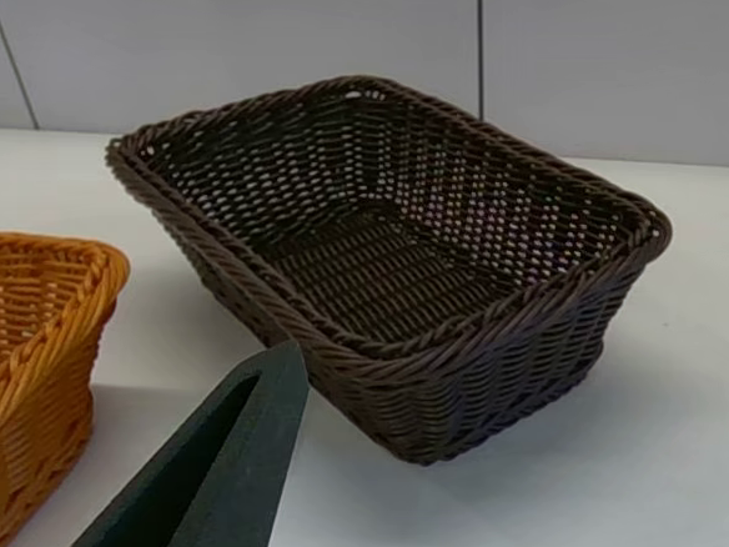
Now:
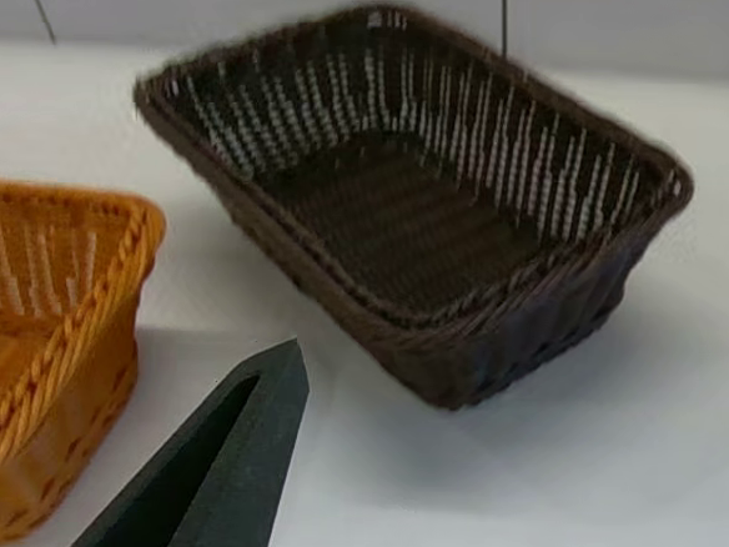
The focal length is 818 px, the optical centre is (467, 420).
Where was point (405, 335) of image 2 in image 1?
[373, 364]
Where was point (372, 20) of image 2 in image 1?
[350, 92]
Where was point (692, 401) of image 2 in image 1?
[679, 454]
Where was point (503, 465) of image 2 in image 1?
[481, 519]
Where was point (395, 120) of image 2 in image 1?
[371, 192]
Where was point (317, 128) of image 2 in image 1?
[293, 199]
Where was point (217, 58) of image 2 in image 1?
[194, 121]
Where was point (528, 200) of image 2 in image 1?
[505, 257]
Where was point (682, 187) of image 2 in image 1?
[661, 231]
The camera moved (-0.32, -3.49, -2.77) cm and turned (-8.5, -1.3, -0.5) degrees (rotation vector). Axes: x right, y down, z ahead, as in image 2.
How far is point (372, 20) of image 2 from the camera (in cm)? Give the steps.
In image 1: (350, 92)
Lens distortion: too large to triangulate
Depth by eye: about 58.2 cm
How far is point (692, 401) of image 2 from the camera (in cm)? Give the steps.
In image 1: (679, 454)
Lens distortion: small
Without the rotation = (679, 454) rotated by (8.5, 1.3, 0.5) degrees = (700, 334)
Parallax in y = 334 - 401 = -67 px
Pixels from centre = 334 - 420 = -86 px
Depth = (focal length * move down - pixels from centre * move ahead) / parallax = (818 * (-3.49) - (-86) * (-2.77)) / (-67) = (-2854.82 - 238.22) / (-67) = -3093.04 / (-67) = 46.2 cm
